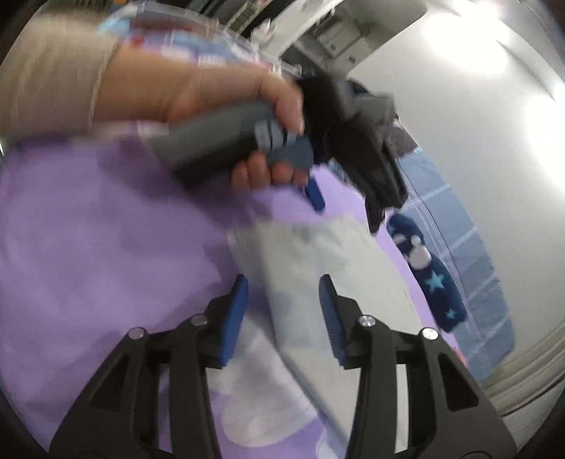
**Question:** camera distance: the point at (347, 232) less than the point at (236, 253)? Yes or no?
**Answer:** No

**Question:** How far back from the lens is the point at (126, 187)? Roughly is fine.
**Answer:** 4 inches

**Question:** I need to know which of the point at (287, 107) and the point at (435, 242) is farther from the camera.
**Answer:** The point at (435, 242)

**Question:** The point at (217, 244): more than 9 inches from the lens or not? Yes or no?
**Answer:** No

**Question:** How far back from the lens is the point at (120, 127)? Roughly is fine.
**Answer:** 5 inches

**Question:** How much distance lies between the point at (435, 242) and the point at (126, 187), point to point? Roughly is fine.
**Answer:** 46 inches

